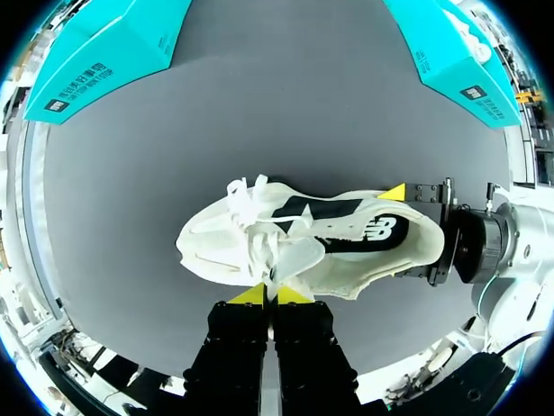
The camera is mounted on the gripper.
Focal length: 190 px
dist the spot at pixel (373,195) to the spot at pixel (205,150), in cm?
It comes to 22.4cm.

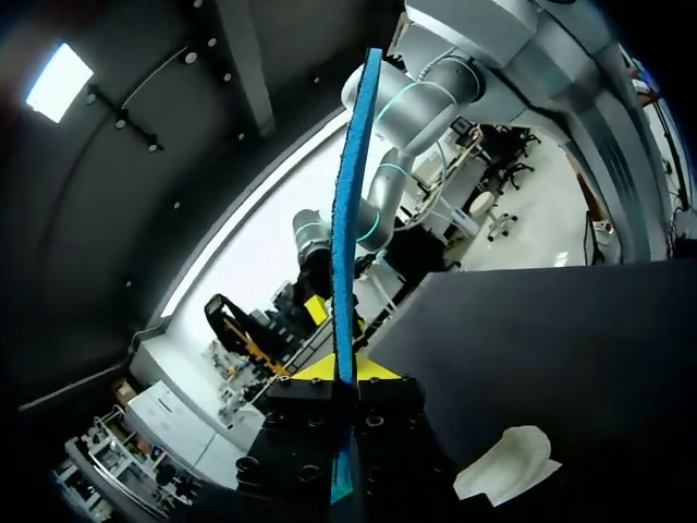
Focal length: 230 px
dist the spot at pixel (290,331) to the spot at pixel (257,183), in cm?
It comes to 196.5cm.

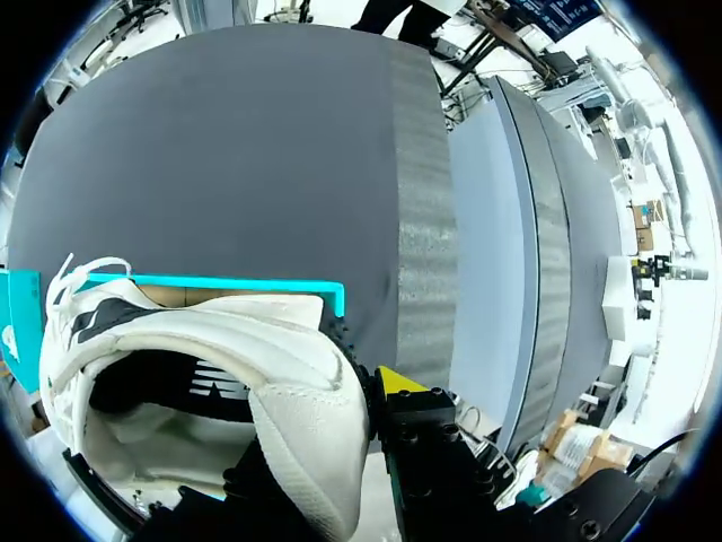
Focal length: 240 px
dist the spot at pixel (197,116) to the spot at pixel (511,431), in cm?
It comes to 110.4cm.

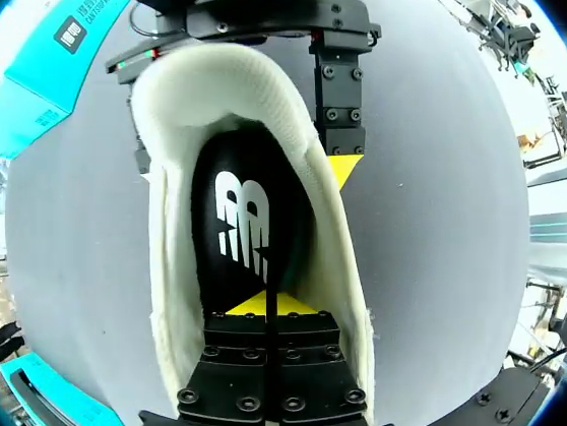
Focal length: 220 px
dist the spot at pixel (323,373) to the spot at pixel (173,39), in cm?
It comes to 14.5cm.

